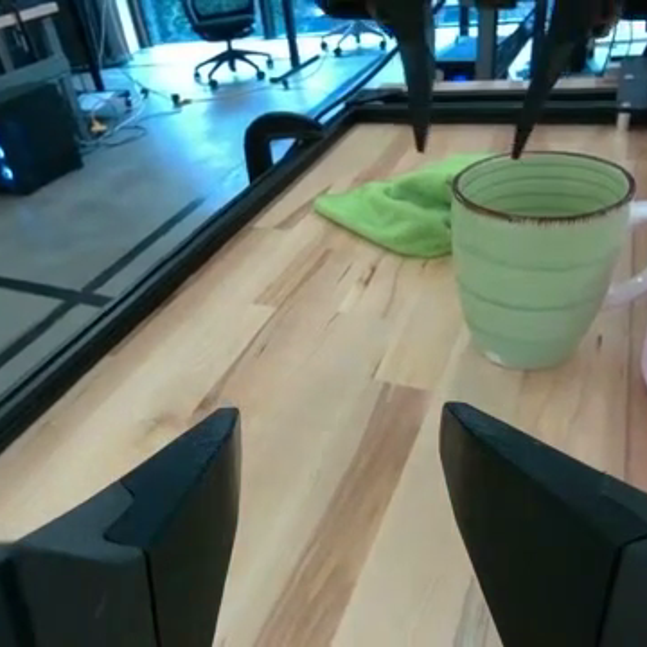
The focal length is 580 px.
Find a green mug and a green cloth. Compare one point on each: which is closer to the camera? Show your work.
Green mug: pixel (549, 254), depth ~ 28.0 cm
Green cloth: pixel (396, 209), depth ~ 47.6 cm
Compare the depths: 28.0 < 47.6
Answer: green mug
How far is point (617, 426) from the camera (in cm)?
29.7
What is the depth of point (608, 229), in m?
0.275
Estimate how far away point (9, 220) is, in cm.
298.2
